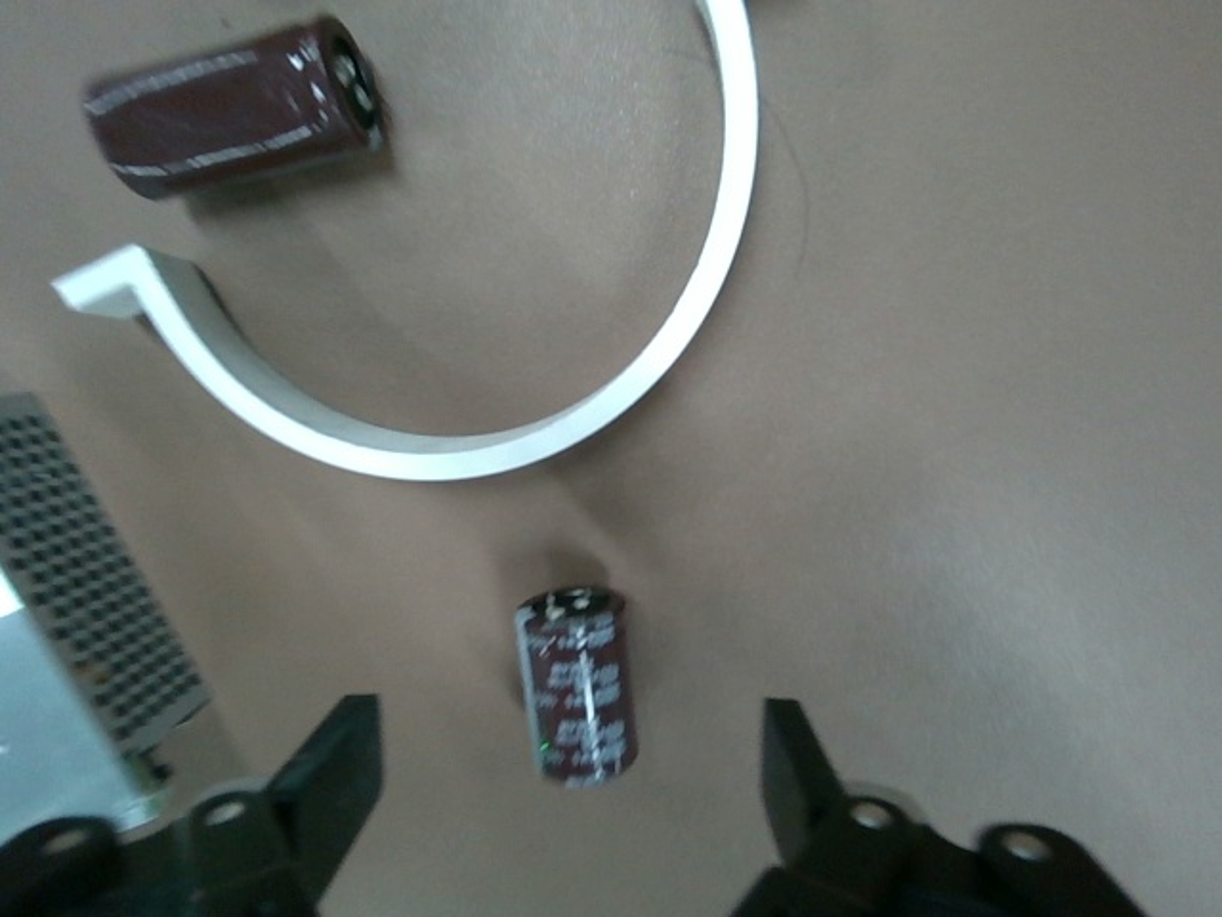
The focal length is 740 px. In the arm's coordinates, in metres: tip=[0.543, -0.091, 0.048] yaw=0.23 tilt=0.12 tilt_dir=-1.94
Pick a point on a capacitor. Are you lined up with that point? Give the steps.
Capacitor: pixel (577, 684)
Where the gripper would land: (585, 684)
Error right in the image ≈ -0.002 m
Error up in the image ≈ 0.000 m
Image right, in the arm's axes = (cos(yaw), sin(yaw)) = (cos(0.23), sin(0.23)) = (0.974, 0.228)
Image up, in the arm's axes = (-sin(yaw), cos(yaw)) = (-0.228, 0.974)
Move = error right × image right + error up × image up = -0.002 × (0.974, 0.228) + 0.000 × (-0.228, 0.974) = (-0.002, 0.000) m
Target = tip + move = (0.543, -0.091) + (-0.002, 0.000) = (0.541, -0.091) m
Distance to move = √((-0.002)² + 0.000²) = 0.002 m
Lined up (within 0.02 m)? 0.002 < 0.02, so yes
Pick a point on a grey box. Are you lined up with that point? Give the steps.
Grey box: pixel (84, 574)
Where the gripper would land: (585, 684)
Error right in the image ≈ -0.145 m
Error up in the image ≈ 0.026 m
Image right, in the arm's axes = (cos(yaw), sin(yaw)) = (cos(0.23), sin(0.23)) = (0.974, 0.228)
Image up, in the arm's axes = (-sin(yaw), cos(yaw)) = (-0.228, 0.974)
Move = error right × image right + error up × image up = -0.145 × (0.974, 0.228) + 0.026 × (-0.228, 0.974) = (-0.147, -0.008) m
Target = tip + move = (0.543, -0.091) + (-0.147, -0.008) = (0.396, -0.099) m
Distance to move = √((-0.147)² + (-0.008)²) = 0.147 m
Lined up (within 0.02 m)? 0.147 ≥ 0.02, so no
